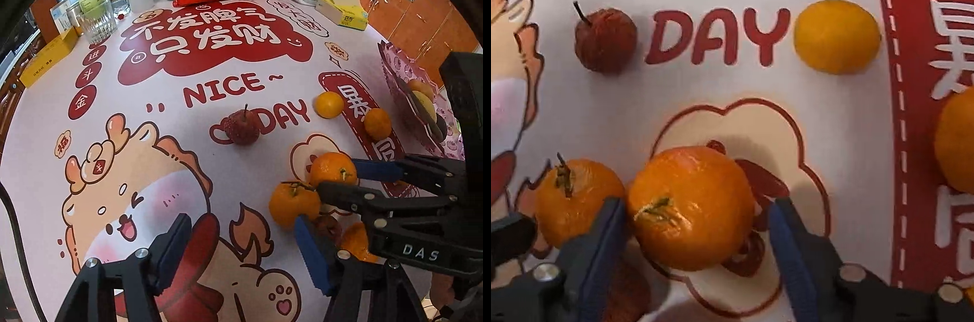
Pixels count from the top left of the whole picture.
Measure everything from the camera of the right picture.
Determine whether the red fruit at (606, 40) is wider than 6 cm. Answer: No
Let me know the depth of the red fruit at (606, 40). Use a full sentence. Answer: From the lens, the red fruit at (606, 40) is about 15.4 cm away.
